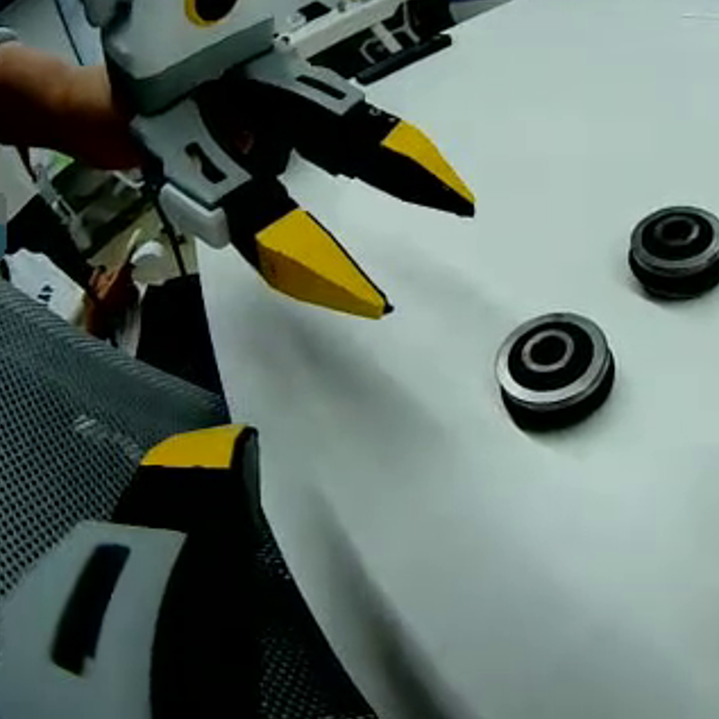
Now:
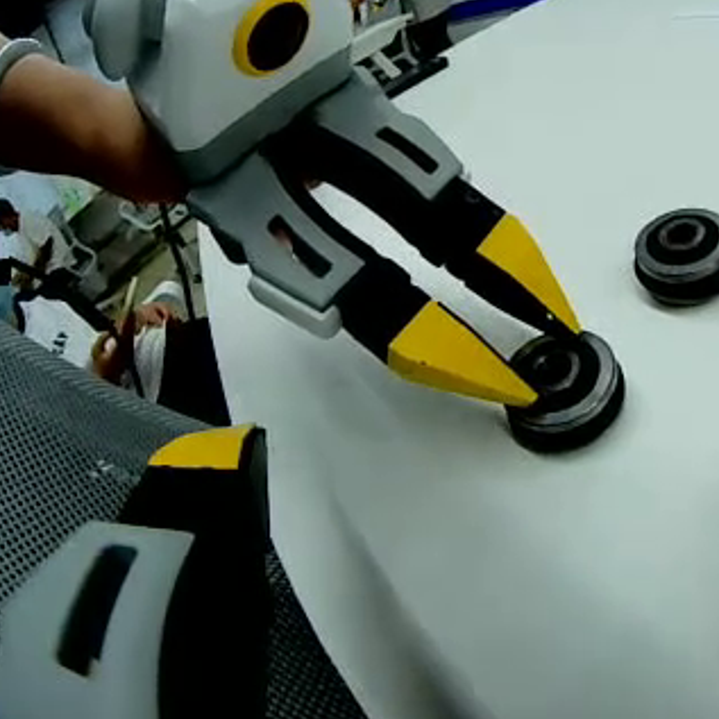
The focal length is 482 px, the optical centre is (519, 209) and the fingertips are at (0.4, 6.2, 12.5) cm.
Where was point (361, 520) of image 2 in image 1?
[346, 491]
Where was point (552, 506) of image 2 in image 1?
[538, 486]
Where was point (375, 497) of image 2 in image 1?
[360, 469]
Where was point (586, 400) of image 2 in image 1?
[578, 382]
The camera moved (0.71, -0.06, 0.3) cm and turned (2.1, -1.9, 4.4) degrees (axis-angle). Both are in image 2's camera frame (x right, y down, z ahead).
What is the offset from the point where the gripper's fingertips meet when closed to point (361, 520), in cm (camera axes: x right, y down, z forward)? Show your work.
Same point in image 1: (346, 491)
Lens distortion: too large to triangulate
Depth by eye ≈ 14.5 cm
Right of the camera ≈ -5.9 cm
Down from the camera ≈ 11.6 cm
From the fingertips = (right, down, depth) − fingertips = (-5.9, 11.6, 14.5) − (0.4, 6.2, 12.5) = (-6.3, 5.4, 2.0) cm
Between the fingers? no
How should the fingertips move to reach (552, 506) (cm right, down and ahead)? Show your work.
Same point in image 1: (538, 486)
Lens distortion: noticeable, but triangulation still works here
Without the rotation = (538, 486) rotated by (-2.1, 1.9, -4.4) degrees = (577, 508)
Parallax in x = 577 − 552 = 25 px
Pixels from centre = 577 − 519 = 58 px
Depth = (focal length × move right − pixels from centre × move ahead) / parallax = (482 × 0.71 − 58 × 0.3) / 25 = (342.22 − 17.4) / 25 = 324.82 / 25 = 13.0 cm
Right of the camera ≈ 1.0 cm
Down from the camera ≈ 9.3 cm
From the fingertips = (right, down, depth) − fingertips = (1.0, 9.3, 13.0) − (0.4, 6.2, 12.5) = (0.6, 3.1, 0.5) cm
Between the fingers? no
